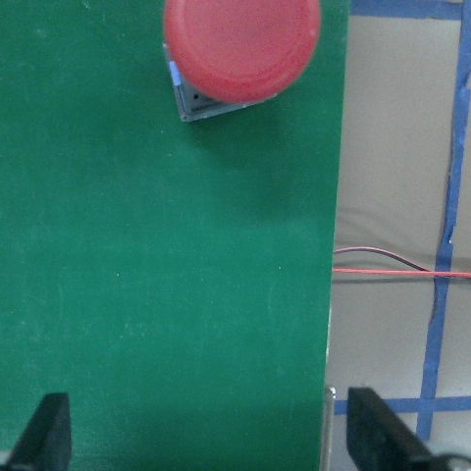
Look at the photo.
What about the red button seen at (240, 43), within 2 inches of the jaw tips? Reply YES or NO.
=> NO
